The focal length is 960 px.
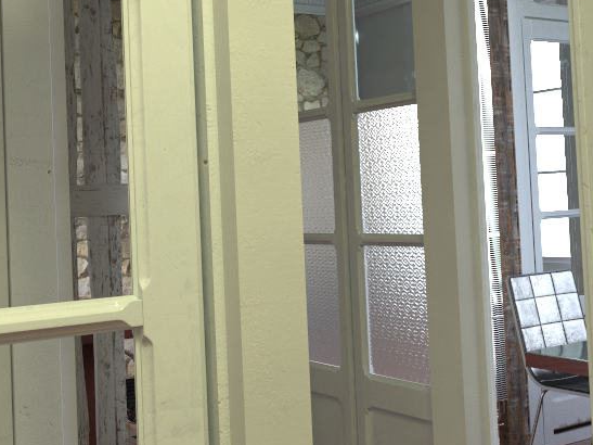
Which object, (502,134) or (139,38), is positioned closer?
(139,38)

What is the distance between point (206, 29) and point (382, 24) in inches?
71.5

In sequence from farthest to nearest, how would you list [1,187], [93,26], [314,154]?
[93,26], [314,154], [1,187]

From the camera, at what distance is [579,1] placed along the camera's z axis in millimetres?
1693

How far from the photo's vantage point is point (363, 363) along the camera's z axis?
10.3 ft

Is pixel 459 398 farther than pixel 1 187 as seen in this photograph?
Yes

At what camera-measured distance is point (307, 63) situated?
335cm

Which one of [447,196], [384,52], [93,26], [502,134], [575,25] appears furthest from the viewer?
[502,134]

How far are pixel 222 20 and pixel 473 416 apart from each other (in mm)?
1711

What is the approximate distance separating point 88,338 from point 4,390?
253 centimetres

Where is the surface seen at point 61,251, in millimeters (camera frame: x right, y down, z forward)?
(-487, 58, 2021)

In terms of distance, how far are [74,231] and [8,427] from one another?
1.72m

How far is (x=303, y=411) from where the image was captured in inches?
50.2

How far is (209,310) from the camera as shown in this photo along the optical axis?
1262 mm

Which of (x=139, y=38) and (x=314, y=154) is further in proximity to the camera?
(x=314, y=154)

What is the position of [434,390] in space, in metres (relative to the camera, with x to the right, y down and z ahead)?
(0.39, 0.47, 2.72)

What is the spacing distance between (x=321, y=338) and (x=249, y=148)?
7.19 feet

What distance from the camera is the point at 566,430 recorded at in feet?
16.1

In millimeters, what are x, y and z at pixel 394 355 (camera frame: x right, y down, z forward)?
(306, 413, 3023)

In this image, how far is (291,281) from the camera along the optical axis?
127 centimetres

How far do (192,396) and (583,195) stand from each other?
0.85 metres

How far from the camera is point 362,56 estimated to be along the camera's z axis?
3073 millimetres

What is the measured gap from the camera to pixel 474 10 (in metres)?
2.65
